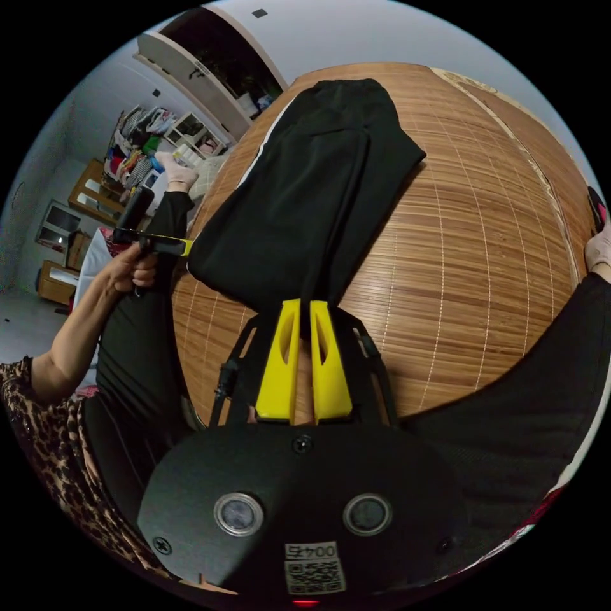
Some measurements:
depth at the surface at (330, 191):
7.6 inches
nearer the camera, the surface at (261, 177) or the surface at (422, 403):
The surface at (422, 403)
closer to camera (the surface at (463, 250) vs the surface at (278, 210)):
The surface at (463, 250)
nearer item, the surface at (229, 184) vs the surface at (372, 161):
The surface at (372, 161)
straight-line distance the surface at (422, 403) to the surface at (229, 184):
21.2 inches
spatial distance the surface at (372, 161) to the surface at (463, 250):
6.6 inches
